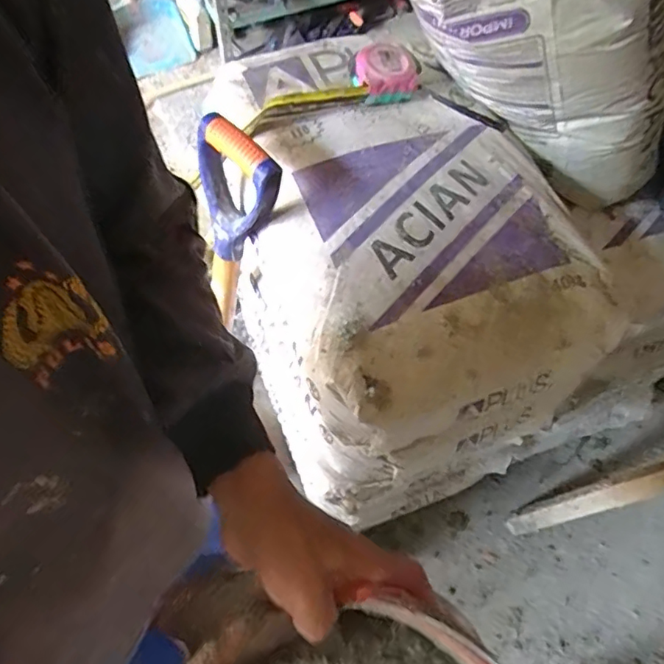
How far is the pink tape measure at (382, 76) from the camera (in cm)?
70.8
